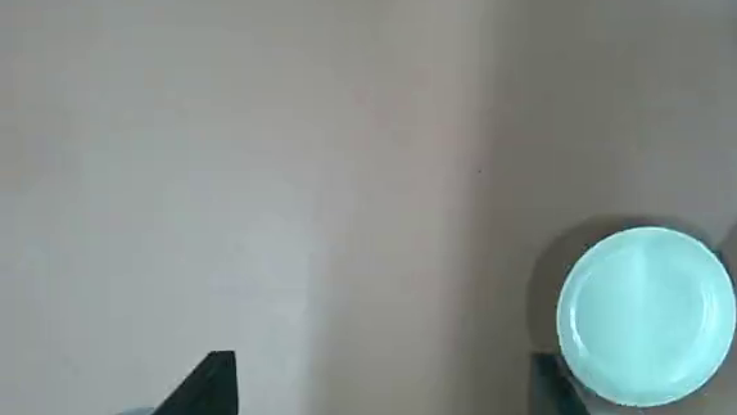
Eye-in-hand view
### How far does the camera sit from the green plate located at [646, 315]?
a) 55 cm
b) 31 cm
a)

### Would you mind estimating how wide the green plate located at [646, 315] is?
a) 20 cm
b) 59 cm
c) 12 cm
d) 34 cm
a)

